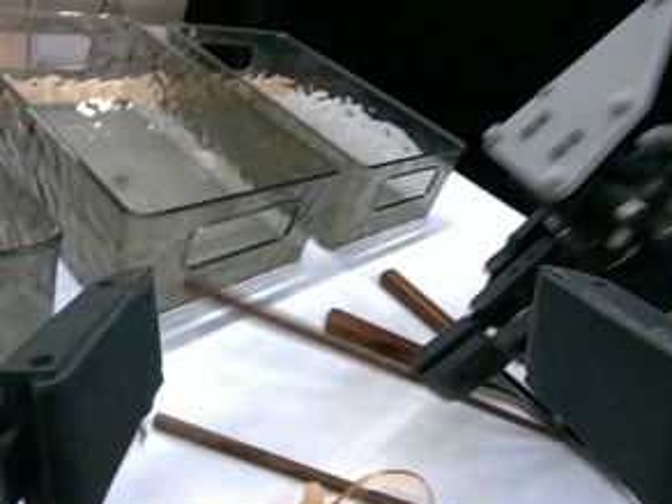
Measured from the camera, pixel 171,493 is 0.204m away.
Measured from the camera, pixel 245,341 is 0.286m away.
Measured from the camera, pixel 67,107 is 0.419m away.
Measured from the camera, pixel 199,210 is 0.244m away.
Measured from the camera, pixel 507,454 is 0.289m away.
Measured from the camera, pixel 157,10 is 1.425m away.
